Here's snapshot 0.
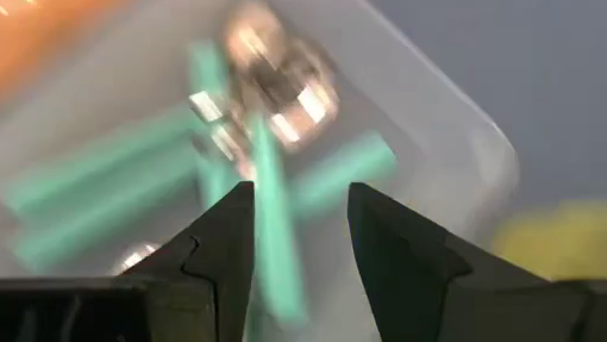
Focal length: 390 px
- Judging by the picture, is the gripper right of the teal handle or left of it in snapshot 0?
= right
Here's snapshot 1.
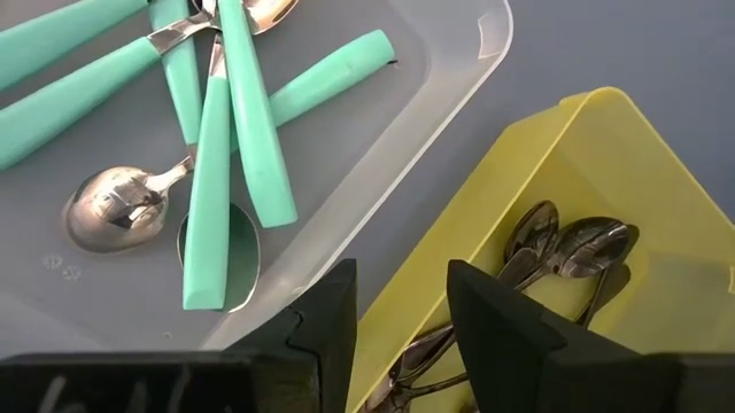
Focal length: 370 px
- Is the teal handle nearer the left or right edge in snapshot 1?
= left
